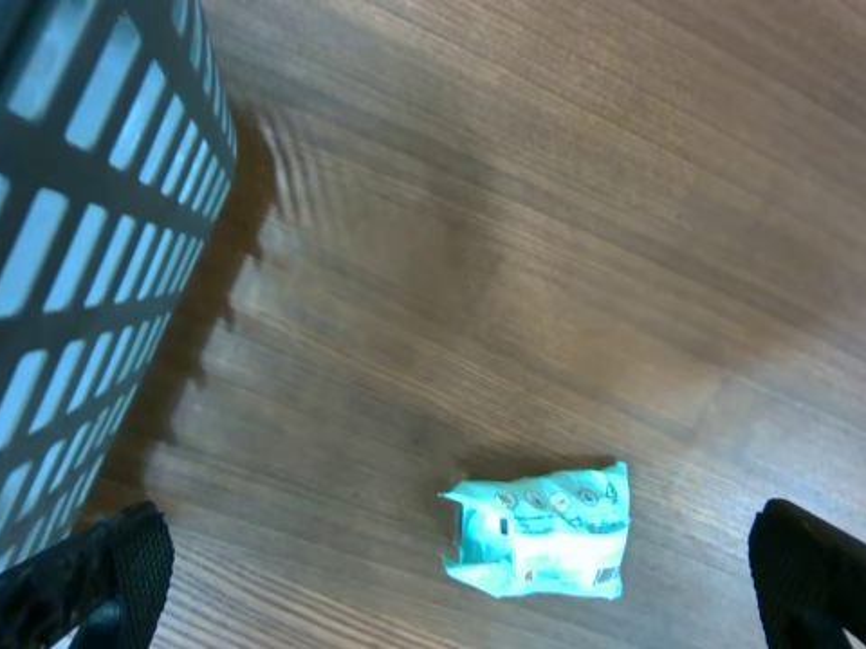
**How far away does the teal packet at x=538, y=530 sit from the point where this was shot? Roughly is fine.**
32 cm or so.

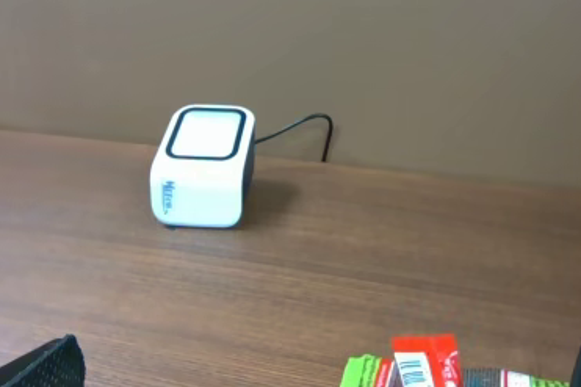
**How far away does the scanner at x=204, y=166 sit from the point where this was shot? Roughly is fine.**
48 cm or so.

